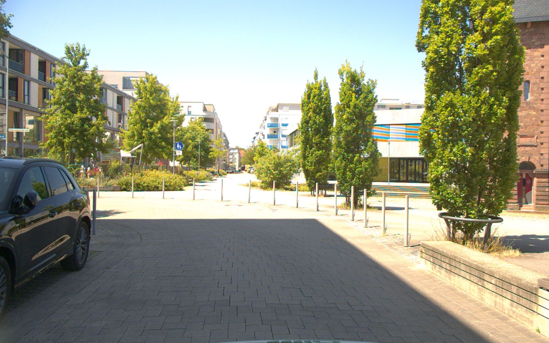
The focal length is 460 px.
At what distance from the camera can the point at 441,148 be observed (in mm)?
9048

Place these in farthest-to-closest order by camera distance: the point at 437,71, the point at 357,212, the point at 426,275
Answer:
1. the point at 357,212
2. the point at 437,71
3. the point at 426,275

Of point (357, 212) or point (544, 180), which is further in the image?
point (544, 180)

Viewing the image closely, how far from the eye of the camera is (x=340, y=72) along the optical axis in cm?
1812

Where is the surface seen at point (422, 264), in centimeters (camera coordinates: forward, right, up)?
(764, 237, -152)

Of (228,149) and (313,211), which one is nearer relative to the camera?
(313,211)

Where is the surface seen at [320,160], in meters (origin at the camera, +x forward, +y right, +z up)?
(27.38, 2.49, 0.47)

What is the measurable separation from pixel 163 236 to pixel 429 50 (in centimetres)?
684

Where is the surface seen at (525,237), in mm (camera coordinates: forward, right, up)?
(11140, 5946, -1572)

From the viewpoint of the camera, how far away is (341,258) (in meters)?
8.04

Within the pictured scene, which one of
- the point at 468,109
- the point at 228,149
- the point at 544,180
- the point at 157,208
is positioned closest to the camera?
the point at 468,109

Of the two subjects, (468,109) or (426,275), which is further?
(468,109)

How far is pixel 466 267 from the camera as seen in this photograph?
20.1ft

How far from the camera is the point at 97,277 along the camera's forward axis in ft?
21.8

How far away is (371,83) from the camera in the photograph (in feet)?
58.0

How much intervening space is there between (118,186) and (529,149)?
2710 cm

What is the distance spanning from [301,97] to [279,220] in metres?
14.1

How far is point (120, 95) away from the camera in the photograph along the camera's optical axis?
75944 millimetres

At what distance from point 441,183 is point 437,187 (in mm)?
188

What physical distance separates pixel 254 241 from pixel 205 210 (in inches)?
298

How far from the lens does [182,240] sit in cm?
953

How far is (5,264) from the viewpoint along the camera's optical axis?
4.42 metres

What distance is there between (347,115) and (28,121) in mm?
45308
